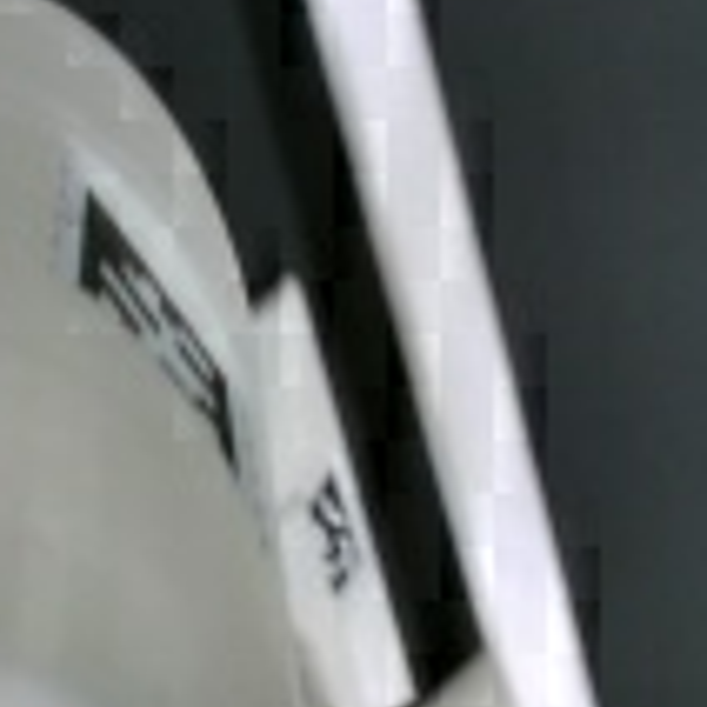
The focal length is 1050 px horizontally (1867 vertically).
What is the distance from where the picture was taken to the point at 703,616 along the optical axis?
0.36 metres

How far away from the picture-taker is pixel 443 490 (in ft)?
1.10

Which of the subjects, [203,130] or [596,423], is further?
[596,423]

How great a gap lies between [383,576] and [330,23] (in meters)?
0.10

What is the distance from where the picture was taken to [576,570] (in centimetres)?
34.9

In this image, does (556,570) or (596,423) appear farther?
(596,423)

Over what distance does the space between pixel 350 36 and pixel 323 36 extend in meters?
0.01

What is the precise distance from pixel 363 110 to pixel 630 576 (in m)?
0.14

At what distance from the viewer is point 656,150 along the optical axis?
13.25 inches

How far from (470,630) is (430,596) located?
1.5 centimetres

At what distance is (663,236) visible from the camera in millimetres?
341

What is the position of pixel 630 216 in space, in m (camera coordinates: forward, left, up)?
(0.337, -0.084, 0.023)

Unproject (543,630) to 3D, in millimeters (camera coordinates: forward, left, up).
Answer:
(315, -55, -46)

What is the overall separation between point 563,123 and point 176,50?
4.59 inches

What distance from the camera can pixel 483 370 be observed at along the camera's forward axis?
0.982 ft

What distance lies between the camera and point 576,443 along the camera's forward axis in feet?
1.13

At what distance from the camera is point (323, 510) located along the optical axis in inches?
12.19

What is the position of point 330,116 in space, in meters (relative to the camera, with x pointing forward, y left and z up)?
(0.312, 0.007, 0.039)

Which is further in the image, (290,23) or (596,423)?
(596,423)

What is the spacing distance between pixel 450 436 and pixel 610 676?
3.66 inches

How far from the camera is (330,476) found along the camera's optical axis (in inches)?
12.21
